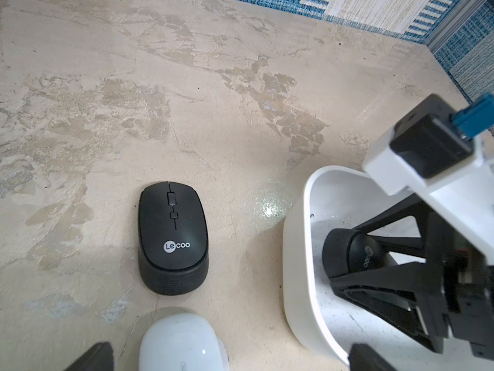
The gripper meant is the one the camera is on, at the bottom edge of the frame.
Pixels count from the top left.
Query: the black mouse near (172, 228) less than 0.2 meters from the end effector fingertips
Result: yes
